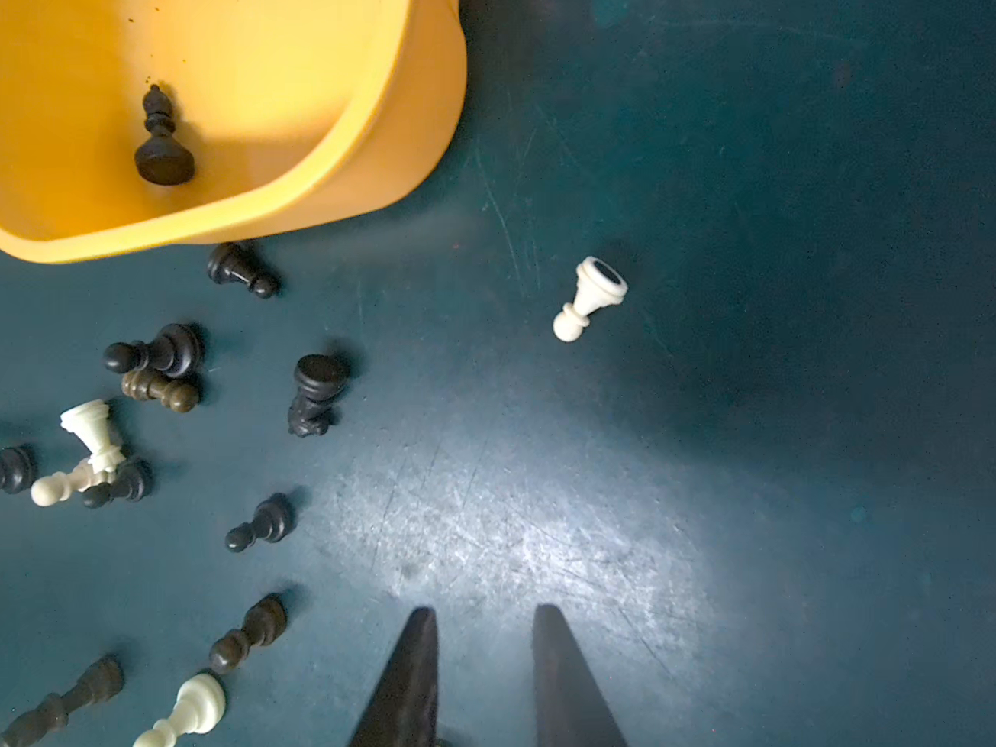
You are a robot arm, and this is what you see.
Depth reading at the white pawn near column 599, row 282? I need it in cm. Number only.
15.2
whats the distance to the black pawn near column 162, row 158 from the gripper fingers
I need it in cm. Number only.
19.4
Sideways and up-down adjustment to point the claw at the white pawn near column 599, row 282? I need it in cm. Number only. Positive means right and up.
[+3.8, +3.7]
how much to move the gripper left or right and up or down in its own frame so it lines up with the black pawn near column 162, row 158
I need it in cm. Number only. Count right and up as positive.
[-11.8, +6.2]
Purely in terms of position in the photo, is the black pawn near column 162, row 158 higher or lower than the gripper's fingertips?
higher
